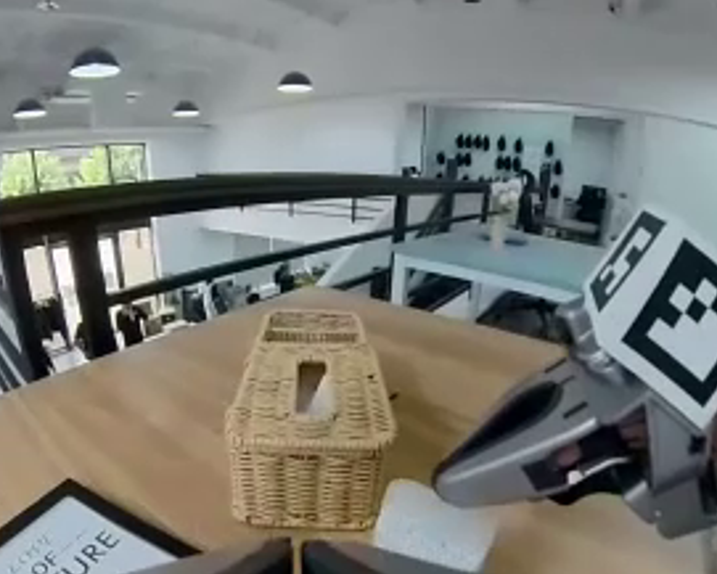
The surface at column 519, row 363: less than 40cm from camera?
Nope.

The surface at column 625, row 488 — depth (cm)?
Approximately 18.8cm.

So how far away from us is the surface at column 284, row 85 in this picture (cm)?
Approximately 555.6cm.

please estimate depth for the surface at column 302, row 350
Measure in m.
Approximately 0.436m.

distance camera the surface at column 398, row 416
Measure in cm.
Approximately 49.7cm.

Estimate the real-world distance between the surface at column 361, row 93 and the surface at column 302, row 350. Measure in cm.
Approximately 654.9cm.

